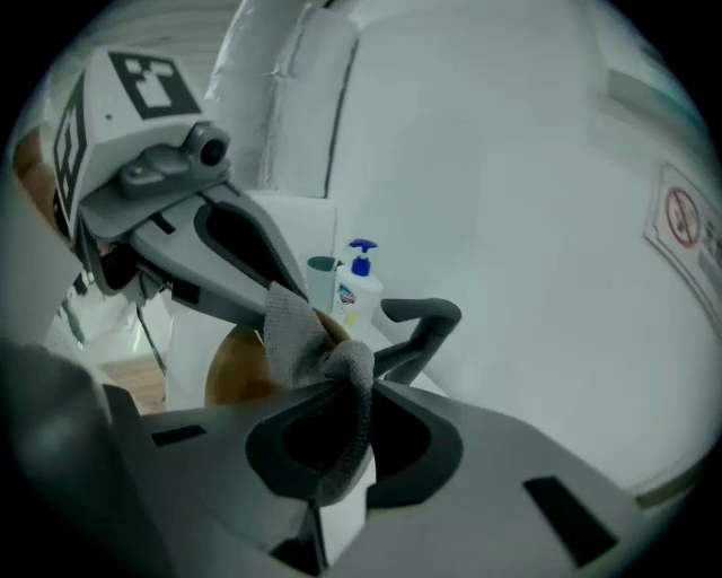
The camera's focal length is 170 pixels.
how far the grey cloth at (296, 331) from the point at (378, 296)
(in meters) around 0.197 meters
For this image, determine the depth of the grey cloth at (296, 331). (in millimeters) around 95 millimeters
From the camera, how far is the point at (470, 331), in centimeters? around 24.6 centimeters
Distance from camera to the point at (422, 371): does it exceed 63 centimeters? no
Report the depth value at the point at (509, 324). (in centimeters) around 19.8 centimeters
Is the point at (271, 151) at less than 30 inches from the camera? yes
